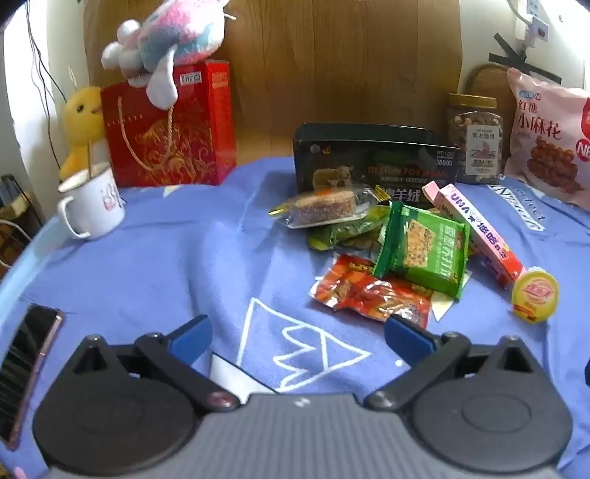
| 3D dist the spot at [89, 359] to the spot at [418, 81] (centimeters) | 54.0 |
| closest between the spot at [89, 359] and the spot at [124, 180] | spot at [89, 359] |
| the spot at [135, 162] ↔ the spot at [521, 349] distance (centimeters) | 50.4 |
| nearest pick (the spot at [292, 352], the spot at [500, 371]) | spot at [500, 371] |
| the spot at [418, 81] z distance from camera (centimeters) | 38.5 |
| the spot at [135, 162] depth (from camera) (centimeters) | 37.8 |
| the spot at [521, 349] range from camera (centimeters) | 6.3 |
